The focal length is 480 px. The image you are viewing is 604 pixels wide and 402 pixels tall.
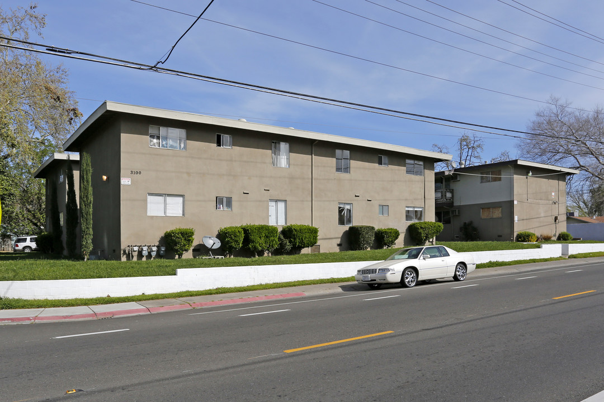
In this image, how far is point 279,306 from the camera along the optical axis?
13.2 meters

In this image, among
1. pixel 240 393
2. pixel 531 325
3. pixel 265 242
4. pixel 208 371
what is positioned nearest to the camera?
pixel 240 393

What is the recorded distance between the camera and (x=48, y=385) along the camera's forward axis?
591 cm

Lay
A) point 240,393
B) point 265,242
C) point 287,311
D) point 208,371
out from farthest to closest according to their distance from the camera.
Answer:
1. point 265,242
2. point 287,311
3. point 208,371
4. point 240,393

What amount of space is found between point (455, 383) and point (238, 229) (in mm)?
17680

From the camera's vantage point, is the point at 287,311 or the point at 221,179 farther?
the point at 221,179

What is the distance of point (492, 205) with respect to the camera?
41000 mm

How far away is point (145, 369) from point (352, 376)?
281 centimetres

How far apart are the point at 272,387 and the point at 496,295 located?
9579 millimetres

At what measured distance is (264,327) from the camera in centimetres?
966

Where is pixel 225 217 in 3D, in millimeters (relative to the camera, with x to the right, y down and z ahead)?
(-3761, 807, 23609)

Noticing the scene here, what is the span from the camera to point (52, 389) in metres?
5.71

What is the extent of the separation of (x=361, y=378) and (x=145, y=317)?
7800 mm

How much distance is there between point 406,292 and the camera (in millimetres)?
15016

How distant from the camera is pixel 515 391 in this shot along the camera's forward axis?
5.40 metres

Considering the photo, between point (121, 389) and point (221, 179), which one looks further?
point (221, 179)

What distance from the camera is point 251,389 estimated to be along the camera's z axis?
218 inches

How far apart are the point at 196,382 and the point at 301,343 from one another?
8.11 ft

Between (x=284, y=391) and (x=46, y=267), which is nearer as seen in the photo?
(x=284, y=391)

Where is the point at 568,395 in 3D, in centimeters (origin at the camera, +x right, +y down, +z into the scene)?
(293, 214, 530)

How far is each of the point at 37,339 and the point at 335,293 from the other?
9.67 meters

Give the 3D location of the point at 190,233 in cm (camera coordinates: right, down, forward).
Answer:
(-496, 146, 2156)

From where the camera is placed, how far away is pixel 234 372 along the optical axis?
6297 mm
